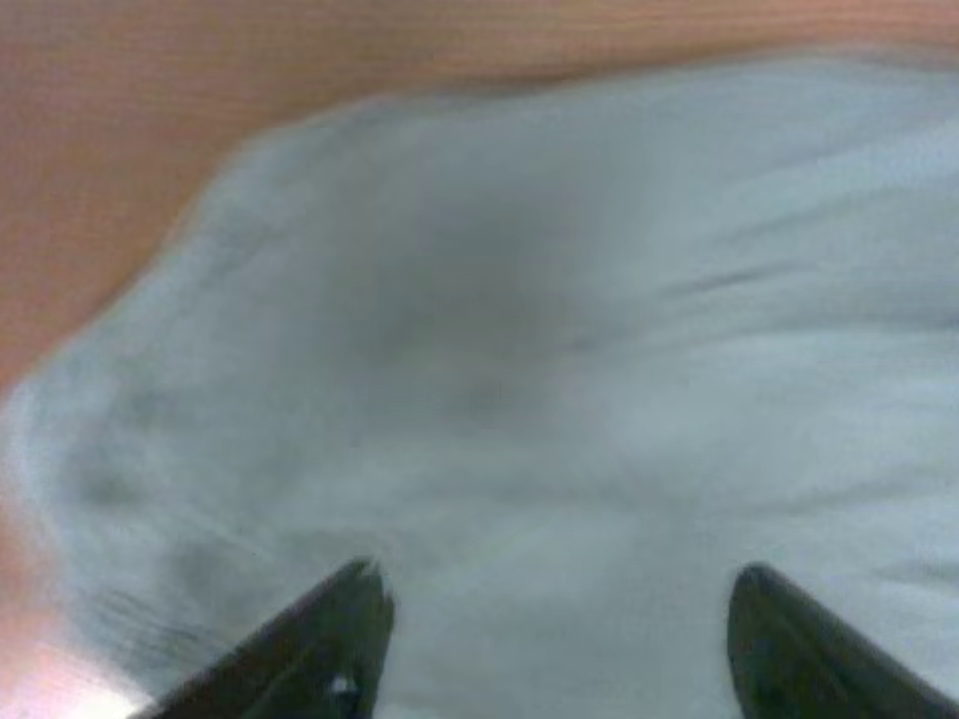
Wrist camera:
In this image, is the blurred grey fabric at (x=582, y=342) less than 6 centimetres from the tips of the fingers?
no
